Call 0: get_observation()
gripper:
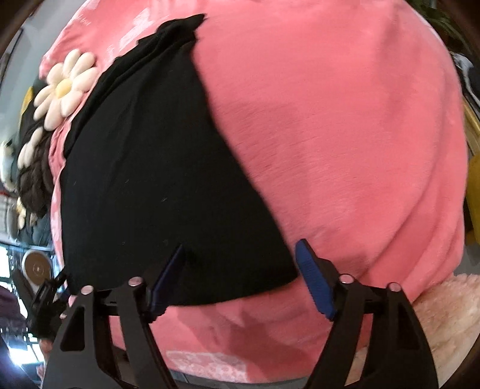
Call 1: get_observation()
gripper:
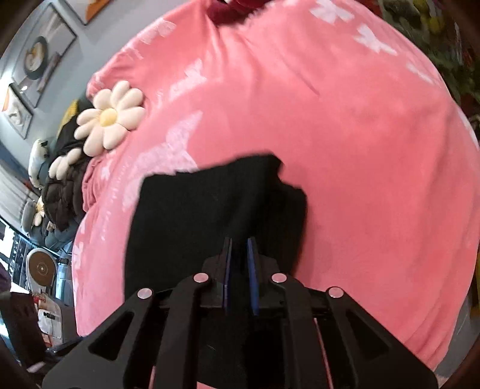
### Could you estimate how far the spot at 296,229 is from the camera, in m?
Close to 0.174 m.

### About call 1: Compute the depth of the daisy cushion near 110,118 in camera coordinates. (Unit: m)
I'd estimate 0.809 m.

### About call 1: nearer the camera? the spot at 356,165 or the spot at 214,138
The spot at 356,165 is in front.

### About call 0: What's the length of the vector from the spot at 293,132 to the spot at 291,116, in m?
roughly 0.014 m

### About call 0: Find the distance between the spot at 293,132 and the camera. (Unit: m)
Approximately 0.127 m.

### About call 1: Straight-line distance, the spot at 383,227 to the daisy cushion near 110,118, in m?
My estimate is 1.225 m.

